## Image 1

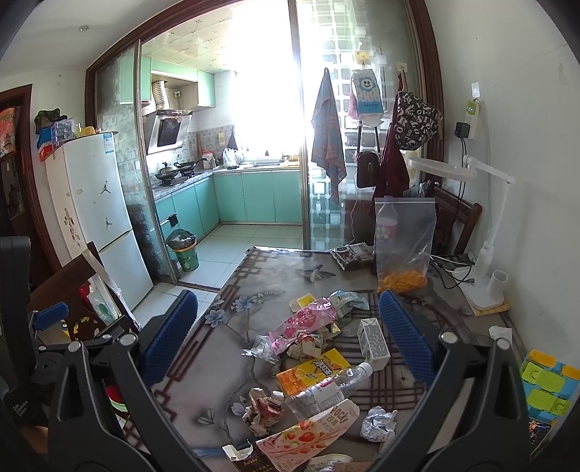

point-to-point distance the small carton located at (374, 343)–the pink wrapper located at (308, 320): 15 cm
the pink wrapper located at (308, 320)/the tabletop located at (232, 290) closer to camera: the pink wrapper
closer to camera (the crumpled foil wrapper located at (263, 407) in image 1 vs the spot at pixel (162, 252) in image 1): the crumpled foil wrapper located at (263, 407) in image 1
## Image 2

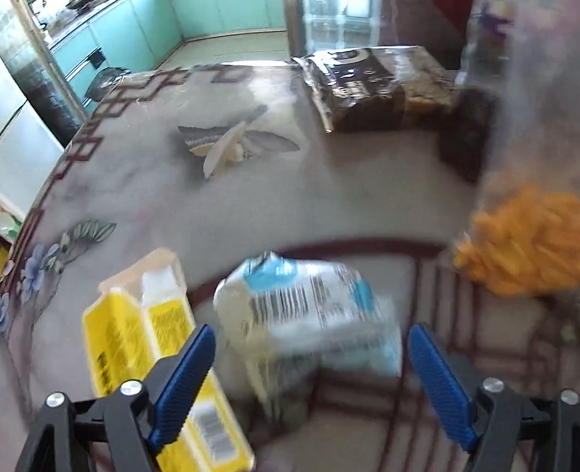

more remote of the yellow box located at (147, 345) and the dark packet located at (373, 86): the dark packet
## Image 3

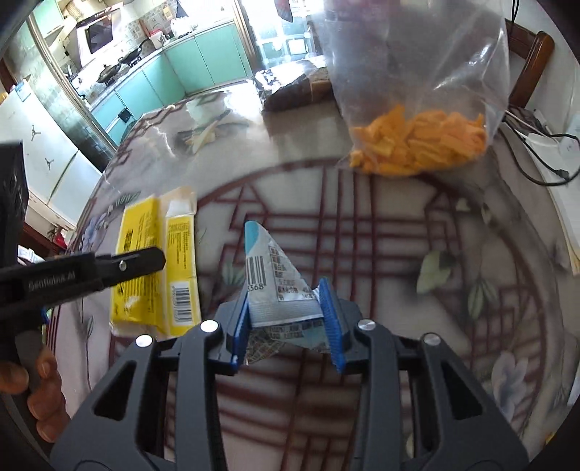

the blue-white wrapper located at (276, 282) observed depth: 10 cm
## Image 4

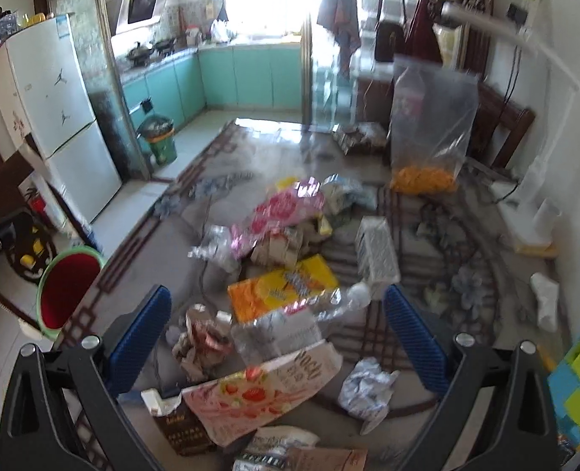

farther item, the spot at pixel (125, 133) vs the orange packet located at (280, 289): the spot at pixel (125, 133)
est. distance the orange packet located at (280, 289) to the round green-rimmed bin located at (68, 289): 62 cm
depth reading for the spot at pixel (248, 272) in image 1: 73 cm
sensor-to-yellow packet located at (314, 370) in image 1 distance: 35 cm
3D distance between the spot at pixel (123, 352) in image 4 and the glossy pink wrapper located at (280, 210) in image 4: 32 cm
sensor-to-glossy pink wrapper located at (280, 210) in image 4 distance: 38 cm
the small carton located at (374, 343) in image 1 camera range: 37 cm
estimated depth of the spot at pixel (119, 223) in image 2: 22 cm
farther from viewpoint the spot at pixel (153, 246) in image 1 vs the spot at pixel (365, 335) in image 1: the spot at pixel (153, 246) in image 1
